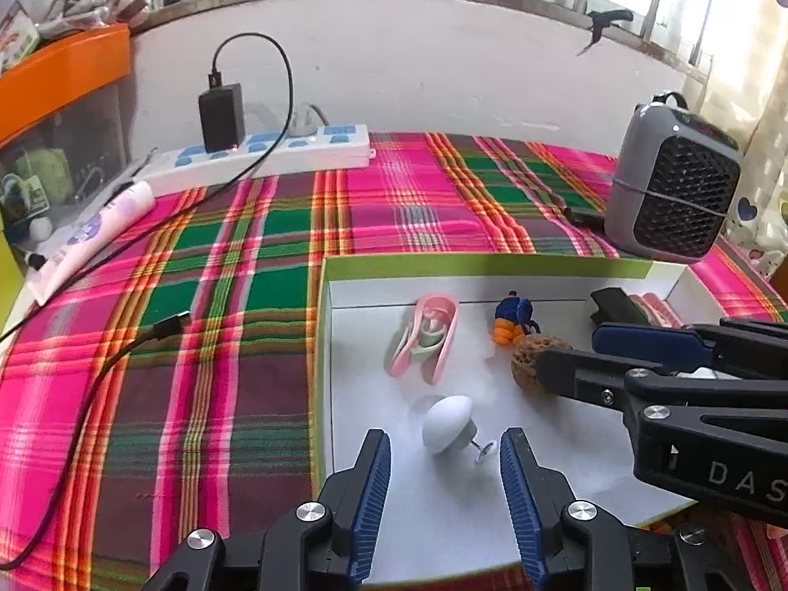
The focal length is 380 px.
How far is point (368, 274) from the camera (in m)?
0.185
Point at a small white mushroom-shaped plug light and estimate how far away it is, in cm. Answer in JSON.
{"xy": [449, 425], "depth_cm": 13.5}
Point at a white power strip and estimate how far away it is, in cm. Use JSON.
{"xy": [334, 147], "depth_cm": 30.9}
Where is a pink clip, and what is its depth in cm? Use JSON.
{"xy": [436, 312], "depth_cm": 18.4}
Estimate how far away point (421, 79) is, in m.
0.423
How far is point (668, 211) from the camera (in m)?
0.242
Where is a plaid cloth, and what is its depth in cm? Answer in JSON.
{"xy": [198, 428], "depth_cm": 14.2}
